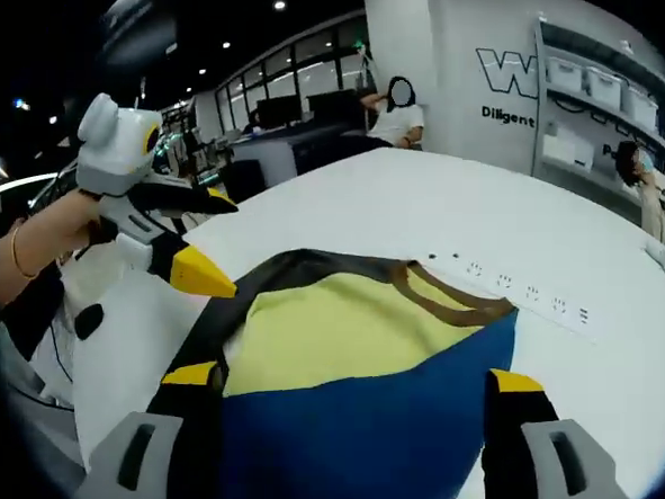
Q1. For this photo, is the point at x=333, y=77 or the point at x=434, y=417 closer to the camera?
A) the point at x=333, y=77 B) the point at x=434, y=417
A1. B)

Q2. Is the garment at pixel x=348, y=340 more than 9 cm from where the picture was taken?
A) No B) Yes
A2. B)

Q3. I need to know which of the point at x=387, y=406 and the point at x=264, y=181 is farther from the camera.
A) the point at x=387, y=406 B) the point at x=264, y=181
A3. B)

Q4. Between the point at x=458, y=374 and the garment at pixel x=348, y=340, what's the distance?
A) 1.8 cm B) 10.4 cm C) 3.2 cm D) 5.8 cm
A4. B)

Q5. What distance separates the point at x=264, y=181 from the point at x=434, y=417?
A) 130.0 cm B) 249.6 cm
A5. B)

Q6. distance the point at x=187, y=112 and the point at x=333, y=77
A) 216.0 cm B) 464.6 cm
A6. A)

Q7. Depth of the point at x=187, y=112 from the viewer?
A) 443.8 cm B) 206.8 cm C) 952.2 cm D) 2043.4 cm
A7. B)

